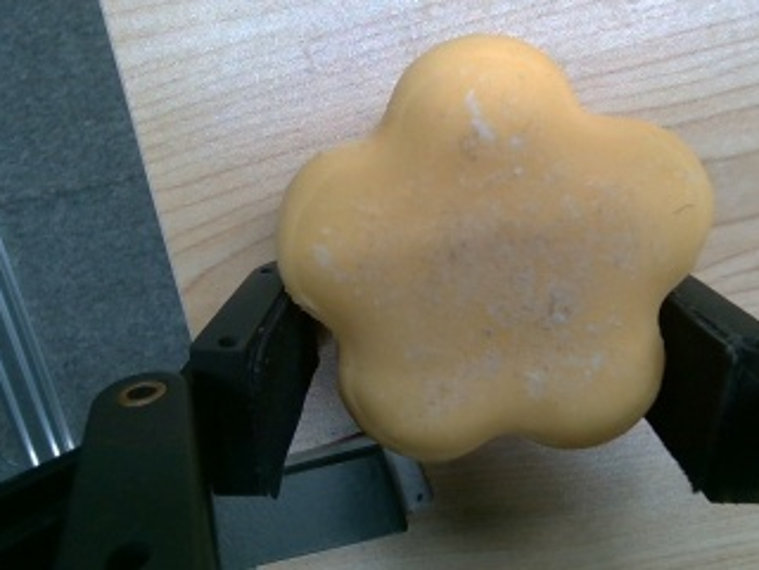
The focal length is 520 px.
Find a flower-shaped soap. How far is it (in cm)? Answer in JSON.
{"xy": [492, 250], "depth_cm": 6.2}
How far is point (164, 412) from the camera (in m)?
0.063
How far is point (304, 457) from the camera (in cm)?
11.0
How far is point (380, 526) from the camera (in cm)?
11.1
